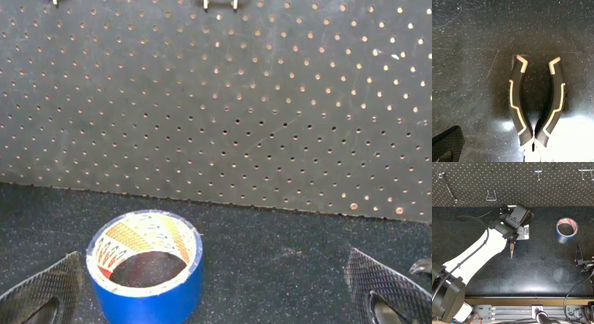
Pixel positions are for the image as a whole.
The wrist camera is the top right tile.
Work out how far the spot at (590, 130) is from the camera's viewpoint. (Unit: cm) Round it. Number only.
15

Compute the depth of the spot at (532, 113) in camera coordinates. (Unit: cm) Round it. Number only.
16

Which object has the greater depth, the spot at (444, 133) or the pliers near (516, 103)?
pliers near (516, 103)

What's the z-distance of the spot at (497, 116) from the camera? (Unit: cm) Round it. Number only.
17

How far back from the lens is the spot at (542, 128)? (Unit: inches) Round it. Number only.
5

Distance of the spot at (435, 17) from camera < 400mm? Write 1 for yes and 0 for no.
1

